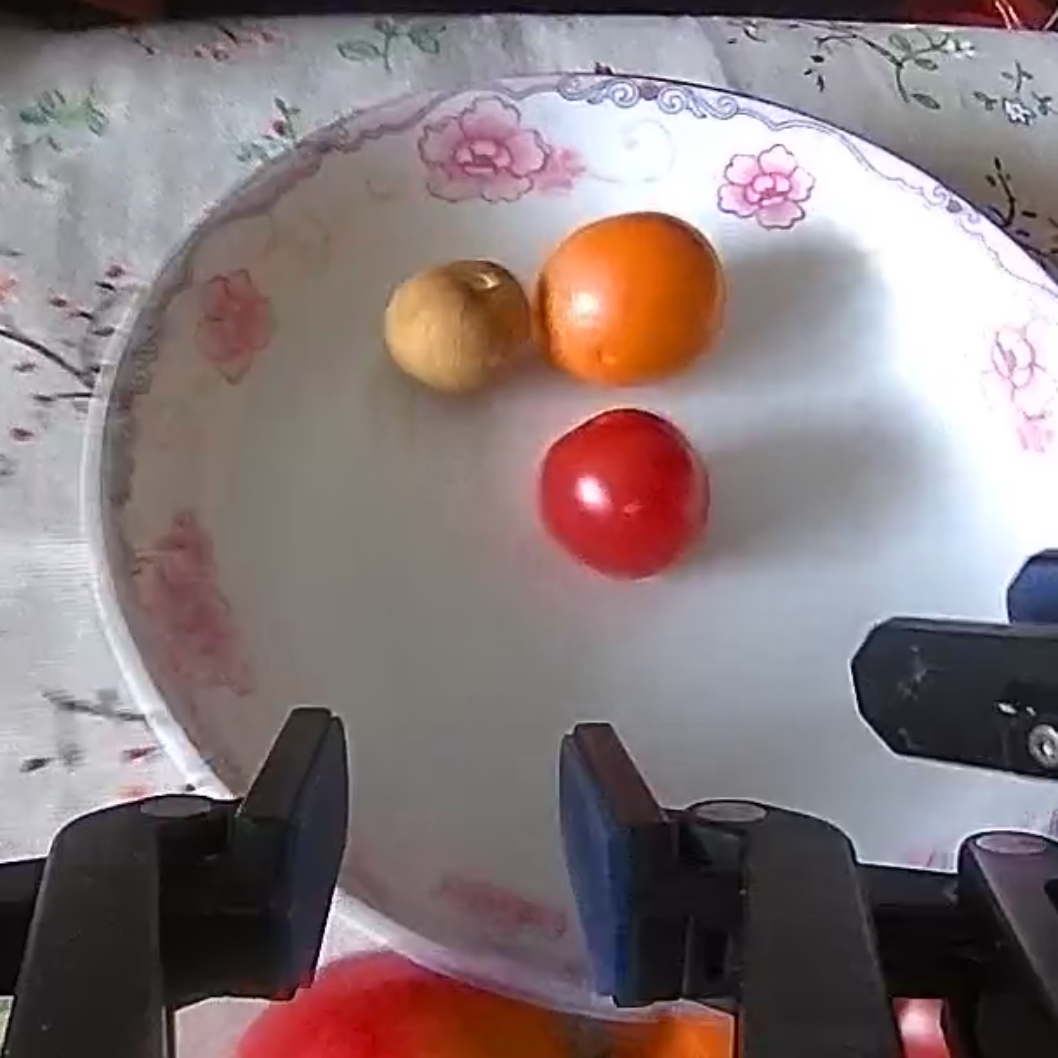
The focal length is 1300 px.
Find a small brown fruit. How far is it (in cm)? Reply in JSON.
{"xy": [459, 322], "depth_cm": 22.5}
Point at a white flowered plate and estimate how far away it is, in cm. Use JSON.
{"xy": [902, 416], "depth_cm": 24.3}
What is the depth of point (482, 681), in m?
0.208
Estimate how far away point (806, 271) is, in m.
0.258
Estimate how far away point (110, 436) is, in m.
0.198
